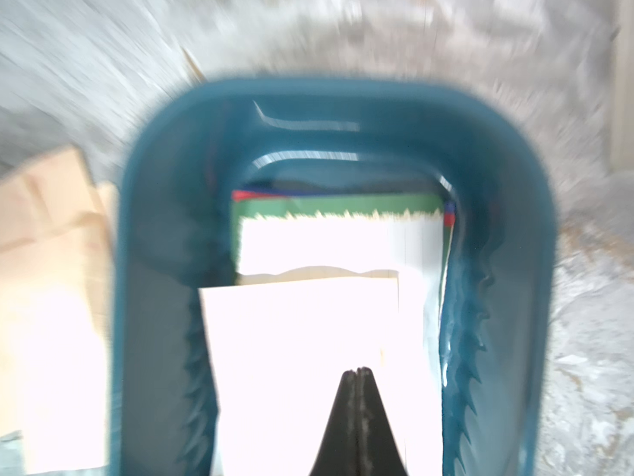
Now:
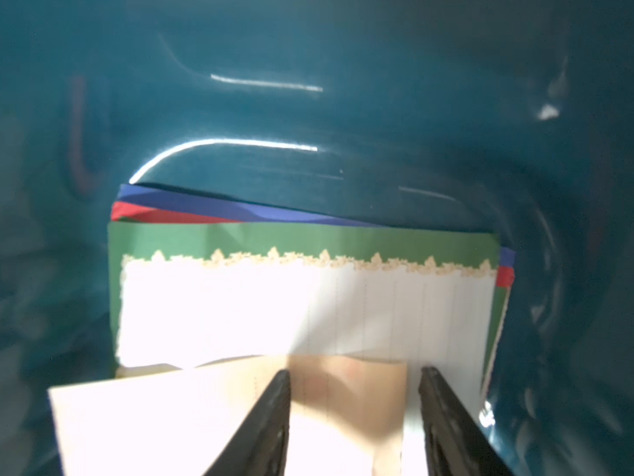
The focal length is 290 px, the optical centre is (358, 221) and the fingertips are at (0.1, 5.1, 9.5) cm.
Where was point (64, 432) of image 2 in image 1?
[207, 313]
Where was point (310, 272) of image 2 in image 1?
[339, 221]
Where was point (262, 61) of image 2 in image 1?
[311, 116]
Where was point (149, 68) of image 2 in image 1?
[256, 124]
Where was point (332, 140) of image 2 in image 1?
[346, 149]
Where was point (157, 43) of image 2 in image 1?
[260, 113]
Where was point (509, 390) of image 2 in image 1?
[457, 288]
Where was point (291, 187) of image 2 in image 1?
[327, 175]
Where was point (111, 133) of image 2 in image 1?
[233, 157]
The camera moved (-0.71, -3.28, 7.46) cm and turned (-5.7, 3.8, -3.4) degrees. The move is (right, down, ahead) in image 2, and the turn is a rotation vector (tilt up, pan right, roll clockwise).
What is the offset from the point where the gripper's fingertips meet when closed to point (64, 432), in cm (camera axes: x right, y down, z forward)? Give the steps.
In image 1: (207, 313)
Lens distortion: small
Without the rotation = (207, 313) rotated by (5.7, -3.8, 3.4) degrees = (181, 275)
Shift in y = 275 − 432 = -157 px
Pixels from centre = 275 − 221 = 54 px
Depth = (focal length × move down − pixels from centre × move ahead) / shift = (290 × (-3.28) − 54 × 7.46) / (-157) = (-951.2 − 402.84) / (-157) = -1354.04 / (-157) = 8.6 cm
Right of the camera ≈ -8.8 cm
Down from the camera ≈ 5.9 cm
Offset = (right, down, depth) − fingertips = (-8.8, 5.9, 8.6) − (0.1, 5.1, 9.5) = (-8.9, 0.8, -0.9) cm
Between the fingers? no
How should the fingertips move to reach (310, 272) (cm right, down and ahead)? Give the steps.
In image 1: (339, 221)
Lens distortion: small
Without the rotation = (339, 221) rotated by (5.7, -3.8, 3.4) degrees = (320, 190)
Shift in y = 190 − 272 = -82 px
Pixels from centre = 190 − 221 = -31 px
Depth = (focal length × move down − pixels from centre × move ahead) / shift = (290 × (-3.28) − (-31) × 7.46) / (-82) = (-951.2 − (-231.26)) / (-82) = -719.94 / (-82) = 8.8 cm
Right of the camera ≈ -1.5 cm
Down from the camera ≈ 1.4 cm
Offset = (right, down, depth) − fingertips = (-1.5, 1.4, 8.8) − (0.1, 5.1, 9.5) = (-1.6, -3.7, -0.7) cm
Between the fingers? no
